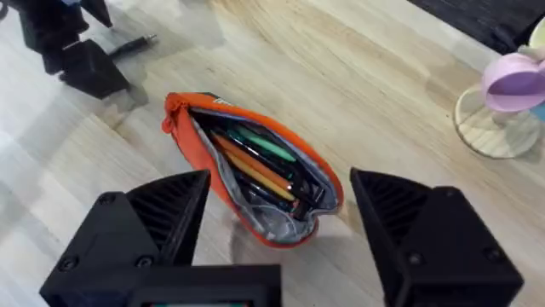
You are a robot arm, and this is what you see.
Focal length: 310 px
* **range to the surface at <197, 133>:** 30.9 cm
* **measured depth of the surface at <283, 133>:** 29.3 cm
* **the surface at <296, 66> camera depth:** 42.8 cm
